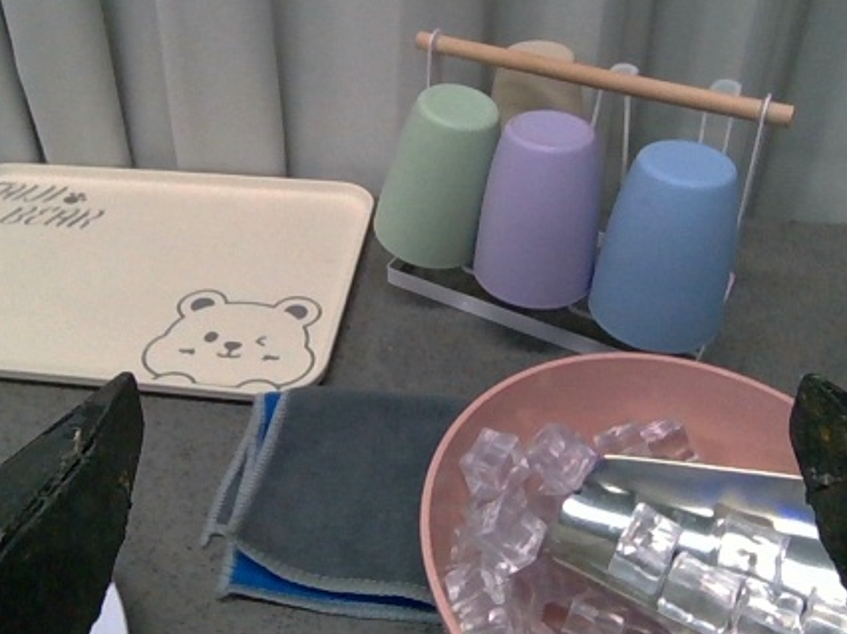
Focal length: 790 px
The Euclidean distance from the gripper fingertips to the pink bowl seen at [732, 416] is 12.6 in.
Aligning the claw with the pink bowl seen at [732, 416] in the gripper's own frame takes 6.1 in to the right and 7.7 in down.
